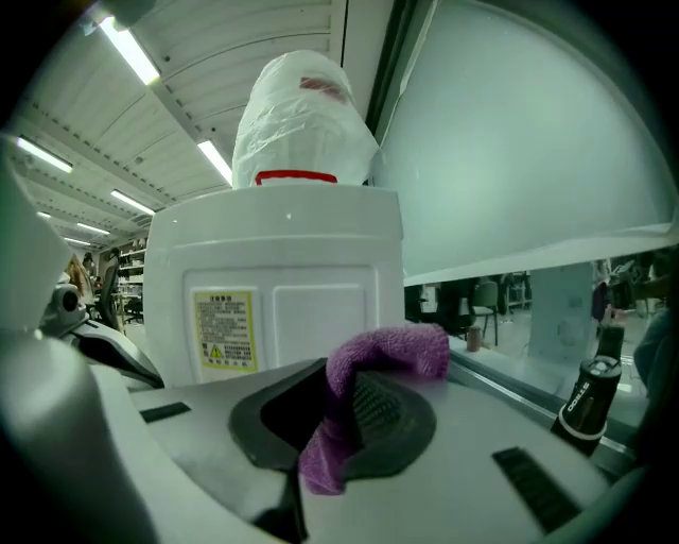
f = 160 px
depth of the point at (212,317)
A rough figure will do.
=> The camera is 0.11 m from the point at (212,317).
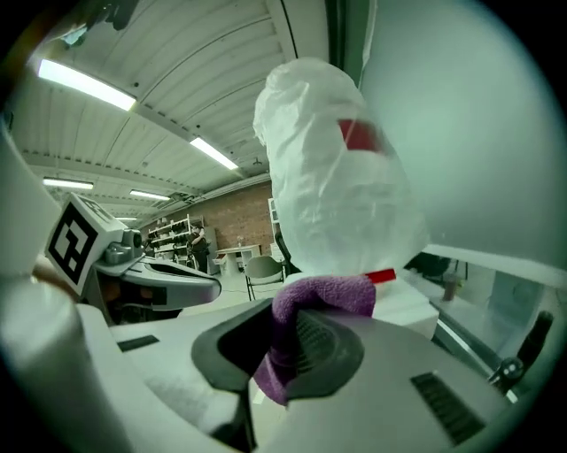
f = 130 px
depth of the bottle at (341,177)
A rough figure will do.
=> The camera is 0.17 m from the bottle at (341,177).
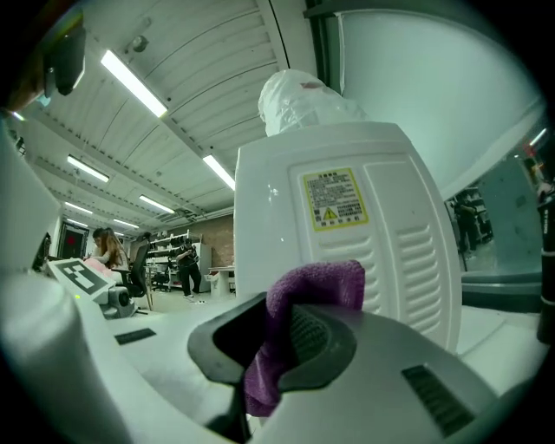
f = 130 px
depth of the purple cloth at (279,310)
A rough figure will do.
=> The camera is 0.08 m from the purple cloth at (279,310).
